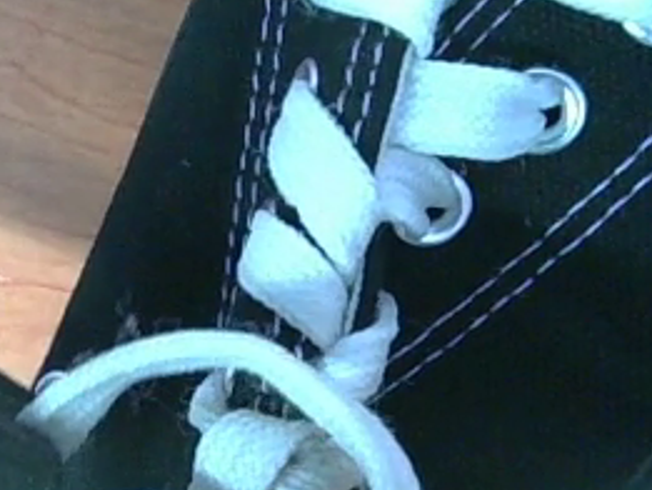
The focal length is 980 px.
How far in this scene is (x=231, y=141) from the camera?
12.3 cm

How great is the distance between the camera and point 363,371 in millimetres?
99

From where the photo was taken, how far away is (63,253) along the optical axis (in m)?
0.171

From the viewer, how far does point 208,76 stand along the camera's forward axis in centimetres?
12.7

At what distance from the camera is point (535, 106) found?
0.357 ft

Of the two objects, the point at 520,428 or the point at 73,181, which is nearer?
the point at 520,428

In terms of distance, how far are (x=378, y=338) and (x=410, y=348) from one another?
0.055 ft

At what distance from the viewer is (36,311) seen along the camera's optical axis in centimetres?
17.2

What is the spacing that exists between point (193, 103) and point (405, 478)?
61mm

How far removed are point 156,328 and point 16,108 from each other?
2.93 inches

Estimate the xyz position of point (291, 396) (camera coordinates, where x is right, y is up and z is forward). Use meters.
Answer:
(-0.003, -0.014, 0.090)

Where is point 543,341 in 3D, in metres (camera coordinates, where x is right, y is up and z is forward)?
(0.024, -0.011, 0.113)

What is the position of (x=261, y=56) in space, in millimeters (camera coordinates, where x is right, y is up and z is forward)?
(-8, 23, 123)

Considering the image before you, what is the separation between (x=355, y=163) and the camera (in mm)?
100

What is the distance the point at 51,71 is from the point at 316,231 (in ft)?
0.314

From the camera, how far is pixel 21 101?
17.7 cm

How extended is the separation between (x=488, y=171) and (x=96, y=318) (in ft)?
0.177

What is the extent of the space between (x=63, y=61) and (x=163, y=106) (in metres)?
0.052

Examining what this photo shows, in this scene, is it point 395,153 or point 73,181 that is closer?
point 395,153

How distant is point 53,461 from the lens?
0.096 m
